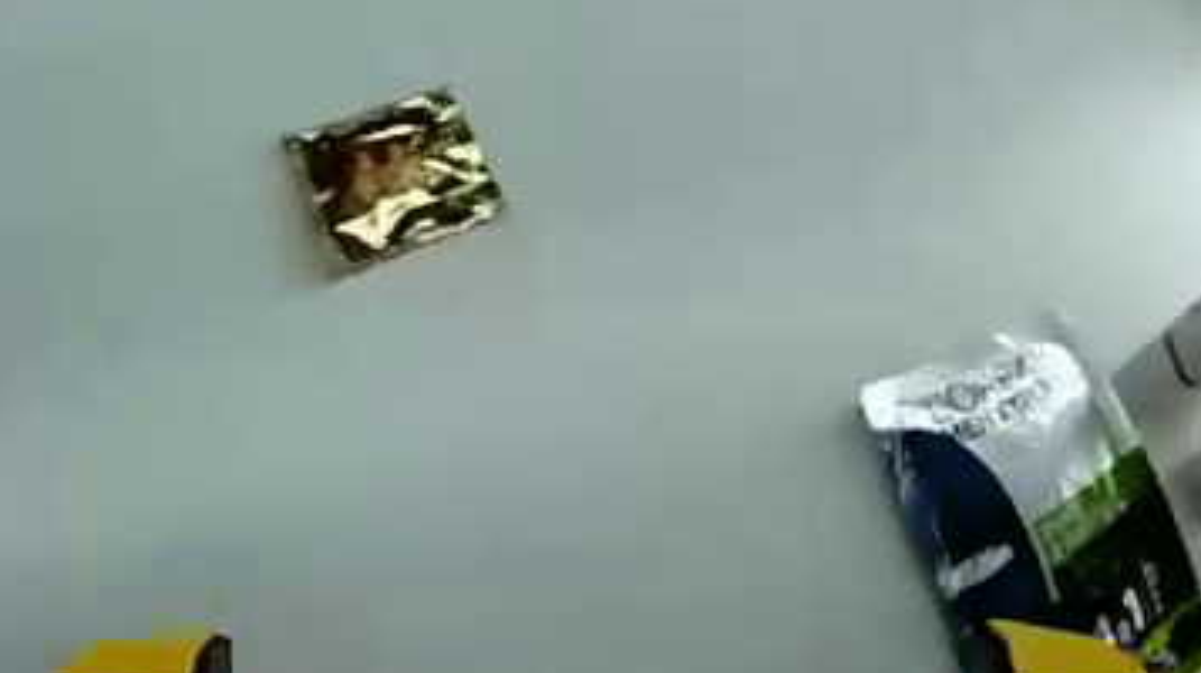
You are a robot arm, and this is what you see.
Determine whether the gold foil packet is wider than 40 millimeters.
Yes.
What's the range from the camera to the gold foil packet?
226 millimeters.
